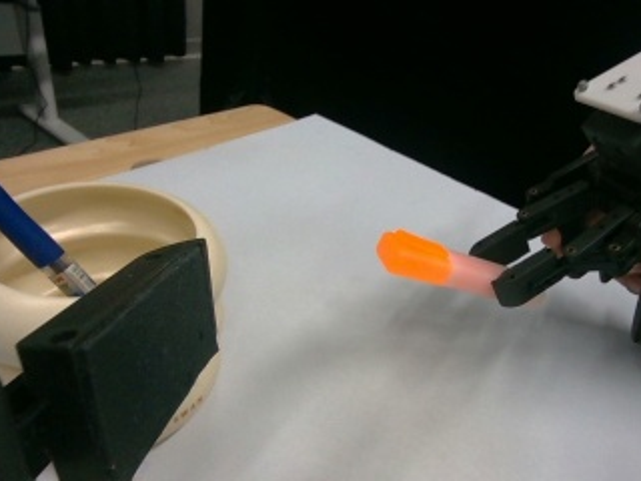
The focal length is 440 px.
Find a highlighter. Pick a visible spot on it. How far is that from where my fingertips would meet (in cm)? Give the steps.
Where the fingertips would meet: at (419, 269), depth ≈ 11.4 cm
Highlighter: at (435, 263), depth ≈ 23.3 cm
Ahead = object depth − fingertip depth = 23.3 − 11.4 = 11.9 cm
Right of the fingertips ≈ 1.9 cm
Down from the fingertips ≈ 0.5 cm
Distance = √(ahead² + right² + down²) = √(11.9² + 1.9² + 0.5²) = 12.1 cm
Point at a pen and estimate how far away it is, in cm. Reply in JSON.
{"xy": [19, 229], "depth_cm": 17.3}
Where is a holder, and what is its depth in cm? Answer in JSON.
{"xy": [109, 241], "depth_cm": 22.7}
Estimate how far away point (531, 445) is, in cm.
27.2
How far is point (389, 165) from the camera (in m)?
0.55
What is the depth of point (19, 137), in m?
1.42
